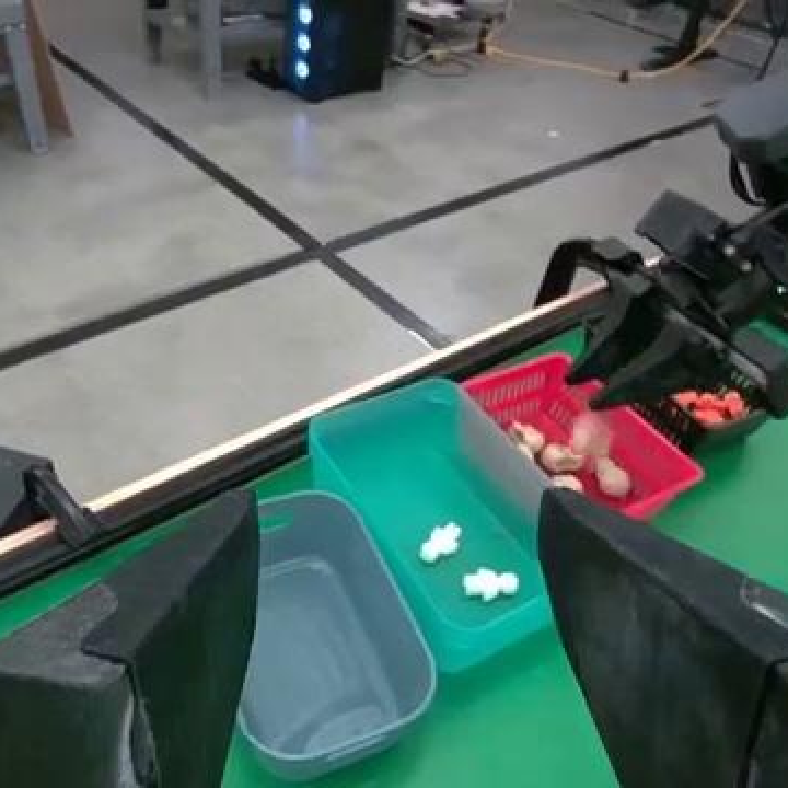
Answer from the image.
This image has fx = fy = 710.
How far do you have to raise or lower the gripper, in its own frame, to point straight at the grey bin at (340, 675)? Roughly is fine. down 24 centimetres
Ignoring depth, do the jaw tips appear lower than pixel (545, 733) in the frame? no
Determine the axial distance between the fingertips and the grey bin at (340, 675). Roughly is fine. 25 centimetres
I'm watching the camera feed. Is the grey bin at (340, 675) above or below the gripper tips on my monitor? below
